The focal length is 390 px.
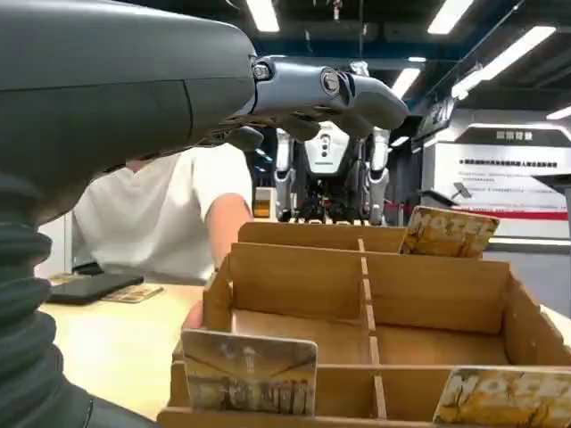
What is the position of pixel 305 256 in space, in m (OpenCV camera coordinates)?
(0.015, 0.031, 0.279)

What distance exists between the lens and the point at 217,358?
0.156 metres

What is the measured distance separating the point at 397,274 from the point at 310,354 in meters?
0.137

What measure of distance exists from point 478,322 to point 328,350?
0.111m

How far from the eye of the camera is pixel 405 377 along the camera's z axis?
181 millimetres

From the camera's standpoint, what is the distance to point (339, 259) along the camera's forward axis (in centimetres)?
27.5

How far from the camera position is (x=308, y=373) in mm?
155

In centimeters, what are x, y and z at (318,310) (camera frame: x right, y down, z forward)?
(2.5, 7.2, 28.6)

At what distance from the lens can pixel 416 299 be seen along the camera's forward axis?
0.891ft

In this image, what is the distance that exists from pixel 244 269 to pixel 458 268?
153mm

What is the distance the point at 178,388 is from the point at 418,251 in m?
0.176

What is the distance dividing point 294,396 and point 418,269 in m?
0.143

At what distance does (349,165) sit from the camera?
2102 mm

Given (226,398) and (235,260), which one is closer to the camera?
(226,398)

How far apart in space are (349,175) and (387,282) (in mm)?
1908

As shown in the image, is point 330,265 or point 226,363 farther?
point 330,265

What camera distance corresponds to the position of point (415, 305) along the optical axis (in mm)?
273

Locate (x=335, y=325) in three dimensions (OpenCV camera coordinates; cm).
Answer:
(3.6, 8.1, 28.1)

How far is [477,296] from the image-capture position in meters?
0.264

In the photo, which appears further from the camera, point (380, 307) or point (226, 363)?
point (380, 307)

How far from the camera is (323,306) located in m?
0.285
